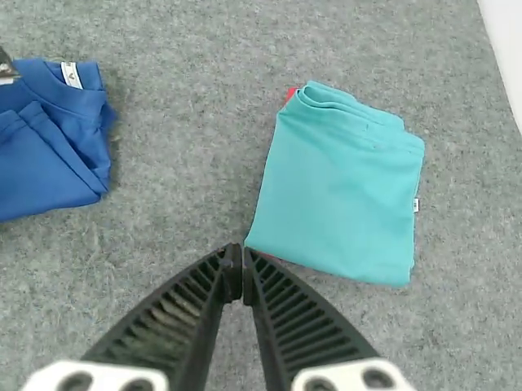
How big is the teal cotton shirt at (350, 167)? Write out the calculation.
Actual span ~ 15.3 cm
Endpoints: (324, 271), (366, 106)
Span in the image = sqrt((366 - 324)**2 + (271 - 106)**2) = 170 px
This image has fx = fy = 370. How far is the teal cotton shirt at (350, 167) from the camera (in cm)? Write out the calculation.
Depth = focal length * actual span / span in the image = 370 * 15.3 / 170 = 33.3 cm
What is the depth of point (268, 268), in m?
0.126
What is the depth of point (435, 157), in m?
0.408
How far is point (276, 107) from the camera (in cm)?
36.8
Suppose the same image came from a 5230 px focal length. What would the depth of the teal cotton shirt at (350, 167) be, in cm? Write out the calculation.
Depth = focal length * actual span / span in the image = 5230 * 15.3 / 170 = 470.7 cm
